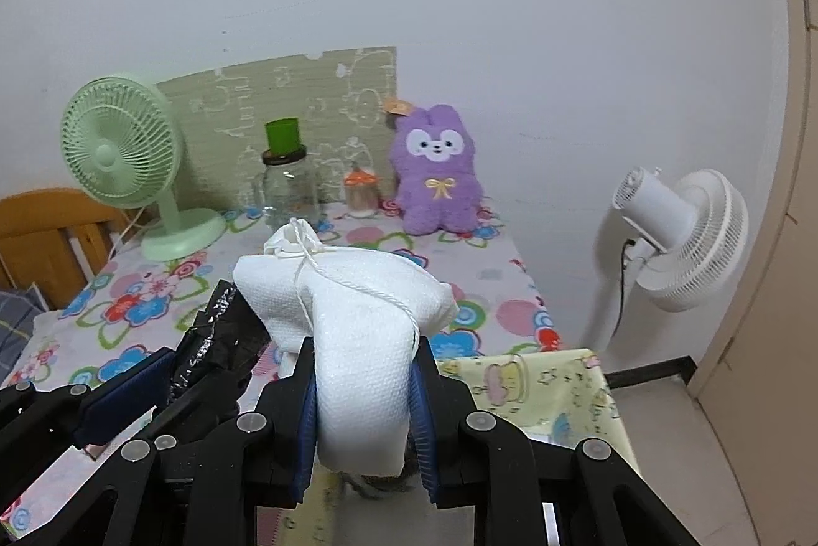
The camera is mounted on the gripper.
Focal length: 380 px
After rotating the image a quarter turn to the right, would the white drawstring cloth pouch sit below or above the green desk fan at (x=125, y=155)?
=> below
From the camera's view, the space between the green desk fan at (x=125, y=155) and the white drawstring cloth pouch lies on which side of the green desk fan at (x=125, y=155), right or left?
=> right
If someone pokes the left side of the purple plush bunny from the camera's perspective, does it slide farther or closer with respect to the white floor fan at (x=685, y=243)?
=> closer
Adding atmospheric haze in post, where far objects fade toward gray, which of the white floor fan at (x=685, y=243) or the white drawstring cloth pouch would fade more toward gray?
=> the white floor fan
